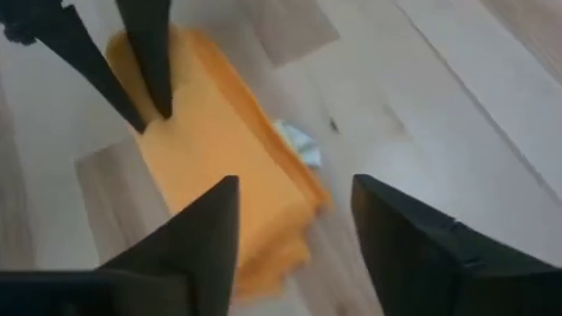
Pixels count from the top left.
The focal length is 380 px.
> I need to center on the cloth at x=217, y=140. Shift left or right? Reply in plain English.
In this image, the cloth at x=217, y=140 sits on the gripper's left.
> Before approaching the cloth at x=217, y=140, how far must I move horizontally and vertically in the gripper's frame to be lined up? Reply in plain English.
The alignment correction needed for the cloth at x=217, y=140 in the gripper's frame is 1in left and 1in down.
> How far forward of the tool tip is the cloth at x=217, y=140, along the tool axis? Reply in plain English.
The approach-axis offset between the TCP and the cloth at x=217, y=140 is 4in.
